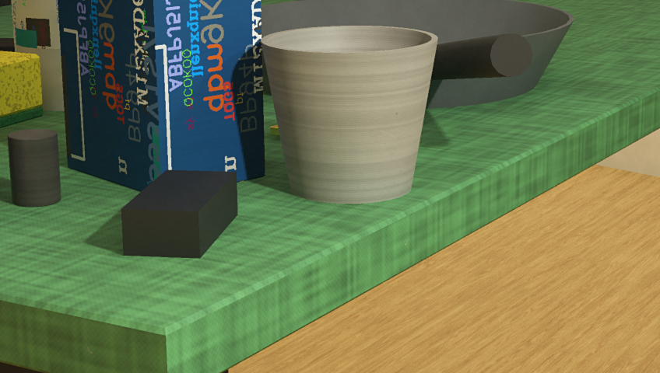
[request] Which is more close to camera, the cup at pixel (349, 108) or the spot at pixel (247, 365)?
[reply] cup at pixel (349, 108)
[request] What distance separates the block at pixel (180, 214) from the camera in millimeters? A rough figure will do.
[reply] 627
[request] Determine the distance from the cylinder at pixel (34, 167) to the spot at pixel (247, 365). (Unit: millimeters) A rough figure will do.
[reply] 2364
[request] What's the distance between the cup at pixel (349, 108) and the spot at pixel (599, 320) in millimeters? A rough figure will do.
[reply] 2672
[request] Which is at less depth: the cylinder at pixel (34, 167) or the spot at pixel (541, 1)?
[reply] cylinder at pixel (34, 167)
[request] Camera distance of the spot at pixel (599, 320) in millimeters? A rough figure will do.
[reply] 3277
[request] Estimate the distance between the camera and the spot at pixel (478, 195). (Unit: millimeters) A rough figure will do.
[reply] 764
